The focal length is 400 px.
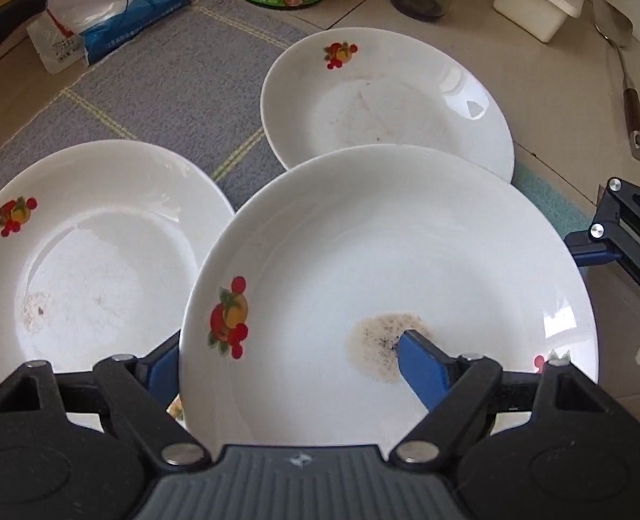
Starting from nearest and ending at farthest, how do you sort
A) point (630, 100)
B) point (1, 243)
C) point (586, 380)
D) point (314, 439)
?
point (586, 380)
point (314, 439)
point (1, 243)
point (630, 100)

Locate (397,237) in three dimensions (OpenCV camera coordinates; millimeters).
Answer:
(33, -9, 169)

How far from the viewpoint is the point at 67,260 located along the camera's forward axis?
207mm

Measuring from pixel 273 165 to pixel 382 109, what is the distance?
3.81 inches

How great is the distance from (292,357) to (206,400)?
0.127 feet

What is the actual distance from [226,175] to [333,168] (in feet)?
0.398

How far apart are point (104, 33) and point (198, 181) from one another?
18.9 centimetres

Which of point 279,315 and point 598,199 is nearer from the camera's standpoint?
point 279,315

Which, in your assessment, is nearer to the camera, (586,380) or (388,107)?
(586,380)

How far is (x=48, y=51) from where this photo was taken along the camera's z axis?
25.6cm

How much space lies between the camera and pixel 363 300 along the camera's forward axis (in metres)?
0.163

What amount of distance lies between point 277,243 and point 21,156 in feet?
0.761

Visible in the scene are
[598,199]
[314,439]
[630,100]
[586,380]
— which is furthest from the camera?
[630,100]

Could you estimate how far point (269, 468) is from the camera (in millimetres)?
58

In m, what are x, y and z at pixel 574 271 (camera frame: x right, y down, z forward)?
(0.116, 0.007, 0.156)

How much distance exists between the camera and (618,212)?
0.160m

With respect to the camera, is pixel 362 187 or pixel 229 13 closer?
pixel 362 187

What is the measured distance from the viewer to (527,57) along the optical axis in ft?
1.229

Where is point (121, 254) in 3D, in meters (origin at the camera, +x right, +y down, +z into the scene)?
(-0.116, -0.003, 0.215)

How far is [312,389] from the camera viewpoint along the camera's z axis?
0.494 feet

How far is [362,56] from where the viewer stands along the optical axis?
0.289m

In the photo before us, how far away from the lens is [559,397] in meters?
0.086

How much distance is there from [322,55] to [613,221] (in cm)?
23.1
